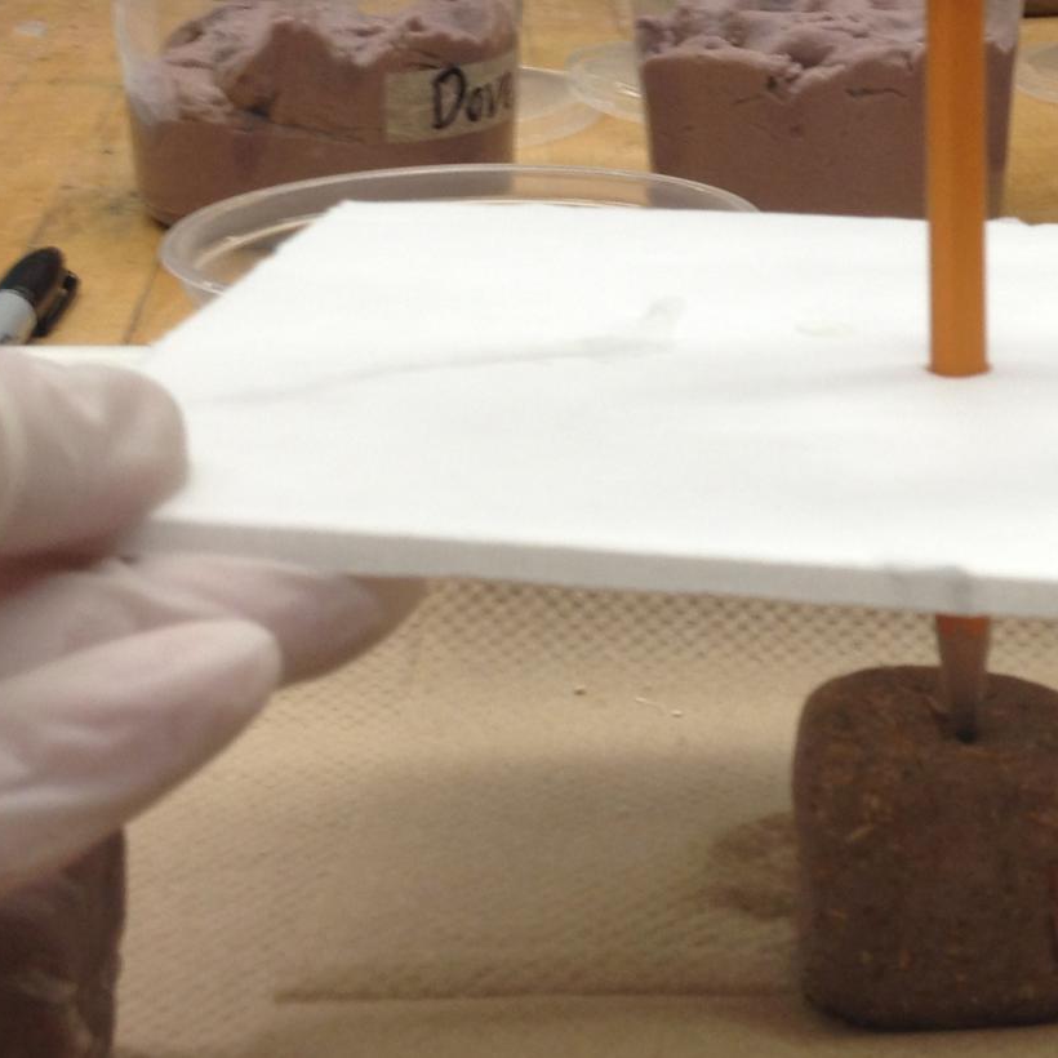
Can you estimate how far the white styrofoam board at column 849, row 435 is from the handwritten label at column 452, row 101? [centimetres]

approximately 24.2 cm

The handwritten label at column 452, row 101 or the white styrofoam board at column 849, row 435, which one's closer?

the white styrofoam board

